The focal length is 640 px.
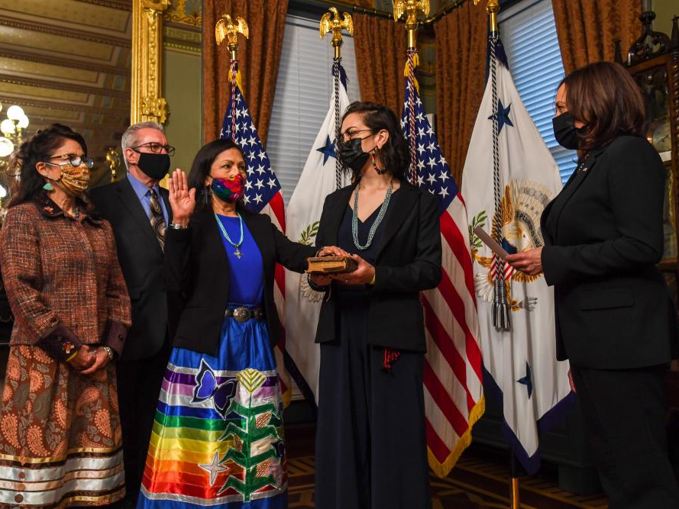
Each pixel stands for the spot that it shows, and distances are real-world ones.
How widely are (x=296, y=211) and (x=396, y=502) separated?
5.98ft

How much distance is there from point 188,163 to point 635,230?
343cm

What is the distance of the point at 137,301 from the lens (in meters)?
2.59

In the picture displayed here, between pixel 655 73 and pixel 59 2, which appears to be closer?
pixel 655 73

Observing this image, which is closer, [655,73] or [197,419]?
[197,419]

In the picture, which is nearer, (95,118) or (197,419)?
(197,419)

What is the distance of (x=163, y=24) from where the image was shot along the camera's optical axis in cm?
454

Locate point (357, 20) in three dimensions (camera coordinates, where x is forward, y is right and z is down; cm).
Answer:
(520, 15, -191)

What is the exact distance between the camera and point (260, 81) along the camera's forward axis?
15.6 ft

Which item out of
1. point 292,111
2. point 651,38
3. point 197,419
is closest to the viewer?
point 197,419

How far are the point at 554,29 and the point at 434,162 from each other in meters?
2.17

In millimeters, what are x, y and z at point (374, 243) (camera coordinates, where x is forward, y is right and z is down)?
(2344, 129, -39)

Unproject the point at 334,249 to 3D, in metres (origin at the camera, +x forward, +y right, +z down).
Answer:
(2.24, -0.02, -0.02)

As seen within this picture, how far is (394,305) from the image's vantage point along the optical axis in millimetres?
2236

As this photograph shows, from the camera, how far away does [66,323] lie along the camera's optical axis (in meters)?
2.25

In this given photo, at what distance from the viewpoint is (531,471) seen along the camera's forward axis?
2.91m

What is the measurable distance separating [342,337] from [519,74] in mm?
3436

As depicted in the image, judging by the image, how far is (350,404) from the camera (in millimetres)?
2223

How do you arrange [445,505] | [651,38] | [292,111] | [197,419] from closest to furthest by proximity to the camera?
[197,419] → [445,505] → [651,38] → [292,111]

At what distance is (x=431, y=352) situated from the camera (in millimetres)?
3007

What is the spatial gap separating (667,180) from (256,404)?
7.28 ft

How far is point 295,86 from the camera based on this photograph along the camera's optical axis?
201 inches

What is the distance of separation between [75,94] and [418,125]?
2.39 metres
